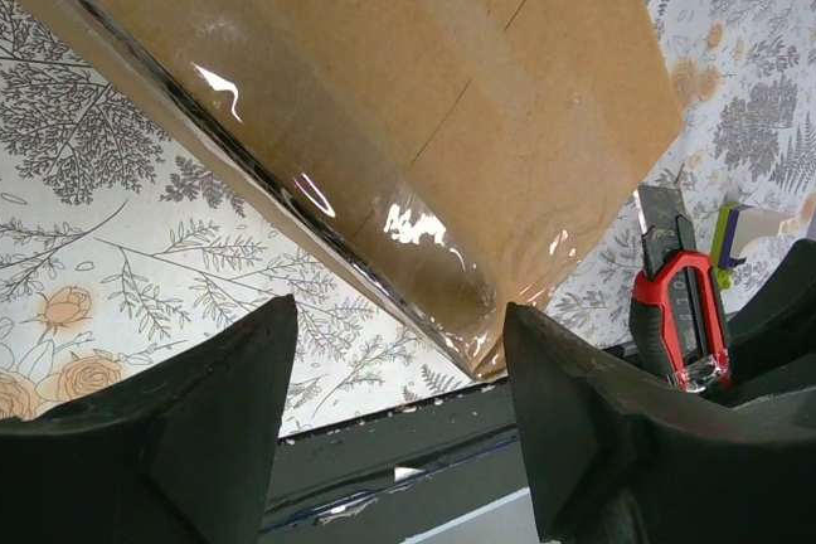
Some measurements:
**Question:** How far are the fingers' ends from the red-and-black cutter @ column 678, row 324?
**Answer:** Approximately 4.5 inches.

